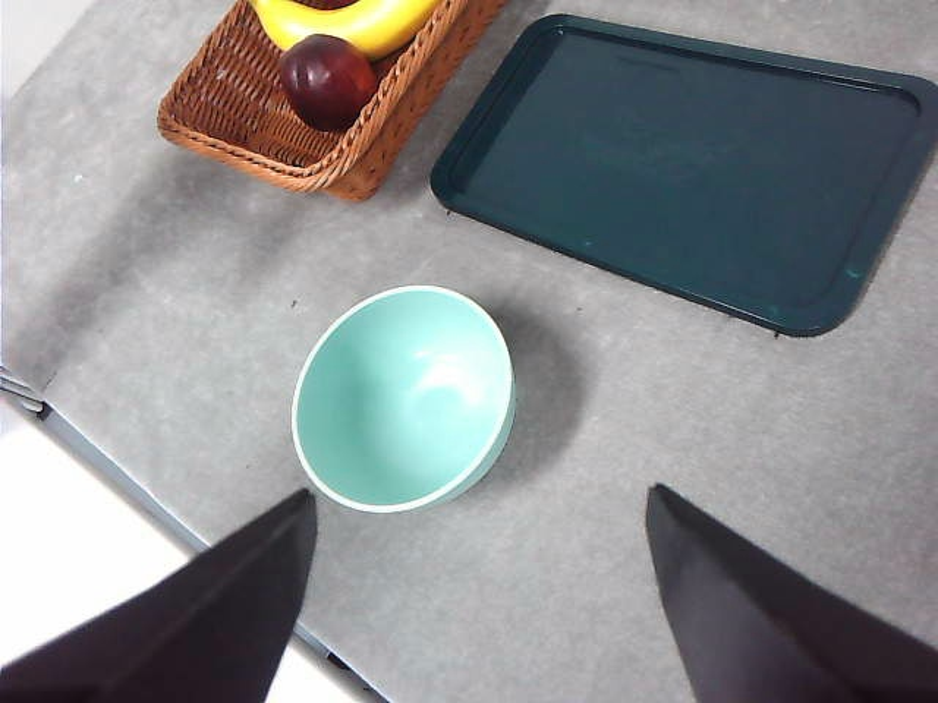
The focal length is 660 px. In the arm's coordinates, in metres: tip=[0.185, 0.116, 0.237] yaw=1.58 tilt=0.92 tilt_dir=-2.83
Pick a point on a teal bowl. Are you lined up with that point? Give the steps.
Teal bowl: at (403, 396)
Spot straight below the gripper: (652, 626)
Error right in the image ≈ -0.123 m
Error up in the image ≈ 0.124 m
Image right, in the arm's axes = (cos(yaw), sin(yaw)) = (cos(1.58), sin(1.58)) = (-0.009, 1.000)
Image up, in the arm's axes = (-sin(yaw), cos(yaw)) = (-1.000, -0.009)
Move = error right · image right + error up · image up = -0.123 · (-0.009, 1.000) + 0.124 · (-1.000, -0.009) = (-0.123, -0.124) m
Target = tip + move = (0.185, 0.116) + (-0.123, -0.124) = (0.062, -0.008) m
Length of the move = √((-0.123)² + (-0.124)²) = 0.175 m
Lined up (within 0.02 m)? 0.175 ≥ 0.02, so no
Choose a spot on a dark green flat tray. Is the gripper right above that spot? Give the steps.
Dark green flat tray: at (689, 163)
Spot straight below the gripper: (652, 626)
Error right in the image ≈ 0.052 m
Error up in the image ≈ 0.247 m
Image right, in the arm's axes = (cos(yaw), sin(yaw)) = (cos(1.58), sin(1.58)) = (-0.009, 1.000)
Image up, in the arm's axes = (-sin(yaw), cos(yaw)) = (-1.000, -0.009)
Move = error right · image right + error up · image up = 0.052 · (-0.009, 1.000) + 0.247 · (-1.000, -0.009) = (-0.247, 0.050) m
Target = tip + move = (0.185, 0.116) + (-0.247, 0.050) = (-0.062, 0.166) m
Length of the move = √((-0.247)² + 0.050²) = 0.252 m
Lined up (within 0.02 m)? 0.252 ≥ 0.02, so no
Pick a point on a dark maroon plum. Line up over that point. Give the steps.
Dark maroon plum: at (329, 82)
Spot straight below the gripper: (652, 626)
Error right in the image ≈ -0.161 m
Error up in the image ≈ 0.331 m
Image right, in the arm's axes = (cos(yaw), sin(yaw)) = (cos(1.58), sin(1.58)) = (-0.009, 1.000)
Image up, in the arm's axes = (-sin(yaw), cos(yaw)) = (-1.000, -0.009)
Move = error right · image right + error up · image up = -0.161 · (-0.009, 1.000) + 0.331 · (-1.000, -0.009) = (-0.330, -0.164) m
Target = tip + move = (0.185, 0.116) + (-0.330, -0.164) = (-0.145, -0.048) m
Length of the move = √((-0.330)² + (-0.164)²) = 0.369 m
Already lined up (within 0.02 m)? 0.369 ≥ 0.02, so no
